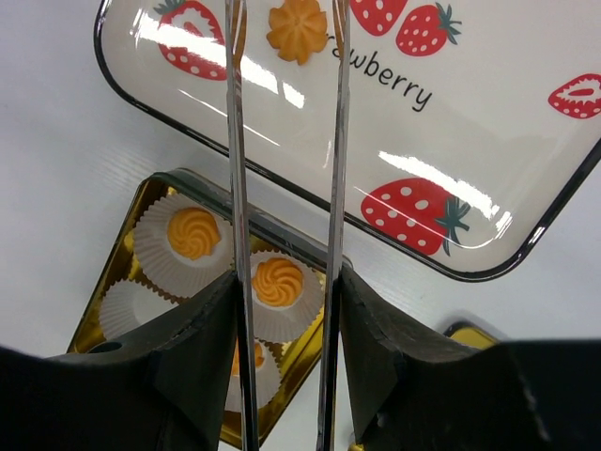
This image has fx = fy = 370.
To push the white pleated paper cup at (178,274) off the farther of the photo's left and right edges, which side of it do I poke, left or right?
(1) left
(2) right
=> 1
To push the orange cookie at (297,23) closer to the white pleated paper cup, which way in the camera image should the gripper shove it, right or left?
(1) right
(2) left
=> 2
